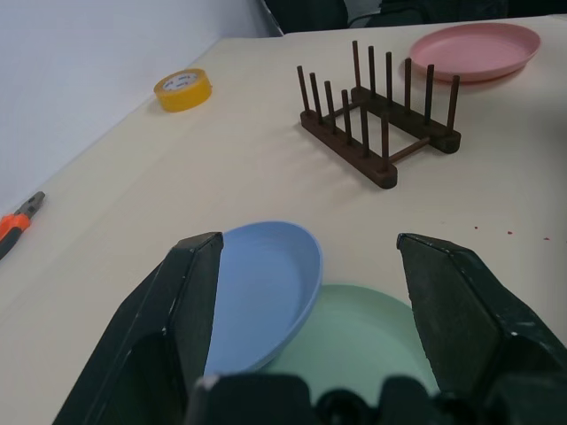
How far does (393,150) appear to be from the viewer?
0.44 meters

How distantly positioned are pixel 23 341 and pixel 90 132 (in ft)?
1.25

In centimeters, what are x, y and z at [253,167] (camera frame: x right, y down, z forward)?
(-3.9, -6.6, 48.1)

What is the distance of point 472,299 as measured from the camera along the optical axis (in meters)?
0.07

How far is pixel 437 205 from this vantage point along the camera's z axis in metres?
0.36

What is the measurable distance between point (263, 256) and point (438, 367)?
0.907ft

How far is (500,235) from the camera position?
0.32 metres

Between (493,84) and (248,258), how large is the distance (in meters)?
0.43

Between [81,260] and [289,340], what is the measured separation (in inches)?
11.76

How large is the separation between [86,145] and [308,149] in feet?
1.32

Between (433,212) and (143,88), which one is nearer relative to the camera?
(433,212)

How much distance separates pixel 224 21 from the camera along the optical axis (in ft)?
2.87

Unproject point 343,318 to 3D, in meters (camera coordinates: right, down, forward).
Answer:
(0.051, 0.086, 0.292)

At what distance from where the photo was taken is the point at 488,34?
58.2 cm

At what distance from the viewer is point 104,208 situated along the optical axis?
1.633ft

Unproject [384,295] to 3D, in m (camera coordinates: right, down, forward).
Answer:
(0.086, 0.067, 0.293)

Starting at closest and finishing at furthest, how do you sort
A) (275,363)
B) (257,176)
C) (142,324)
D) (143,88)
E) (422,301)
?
(142,324) → (422,301) → (275,363) → (257,176) → (143,88)

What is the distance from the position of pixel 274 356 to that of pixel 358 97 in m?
0.41

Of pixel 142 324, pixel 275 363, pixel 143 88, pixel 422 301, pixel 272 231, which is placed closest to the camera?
pixel 142 324

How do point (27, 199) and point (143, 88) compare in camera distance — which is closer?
point (27, 199)

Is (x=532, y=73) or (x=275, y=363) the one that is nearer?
(x=275, y=363)

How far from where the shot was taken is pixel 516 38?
1.777 feet

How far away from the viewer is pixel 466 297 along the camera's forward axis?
69mm
